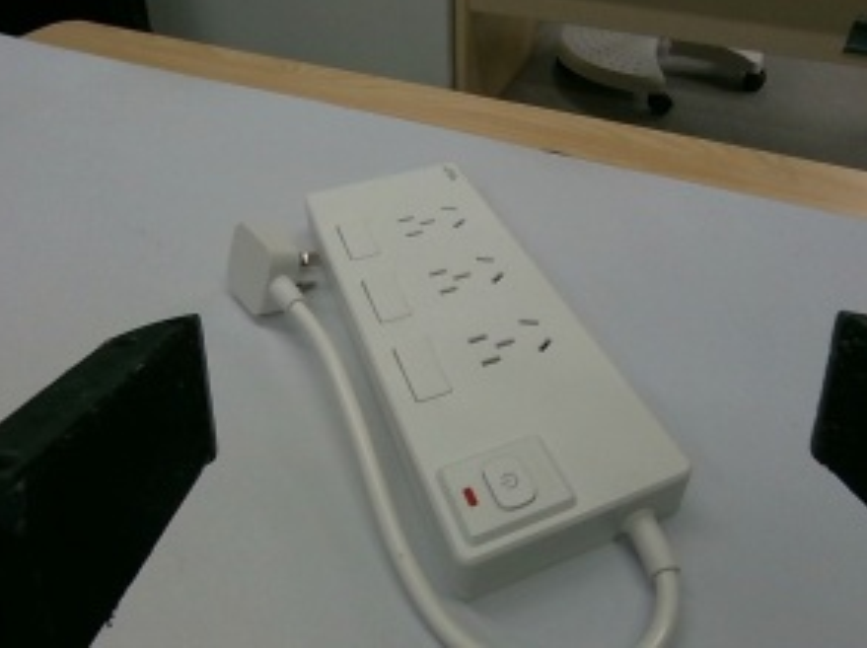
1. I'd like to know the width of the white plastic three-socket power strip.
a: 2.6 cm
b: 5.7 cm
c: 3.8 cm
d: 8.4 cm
d
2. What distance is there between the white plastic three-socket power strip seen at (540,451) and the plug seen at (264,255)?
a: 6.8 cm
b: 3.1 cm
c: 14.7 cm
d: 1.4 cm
c
